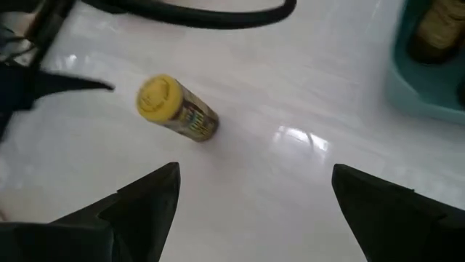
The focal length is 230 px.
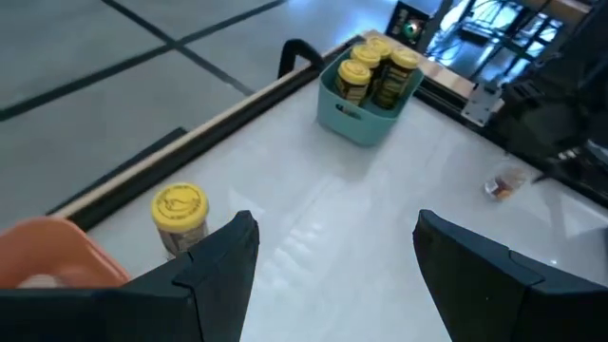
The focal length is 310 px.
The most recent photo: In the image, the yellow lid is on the left.
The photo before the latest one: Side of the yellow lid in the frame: left.
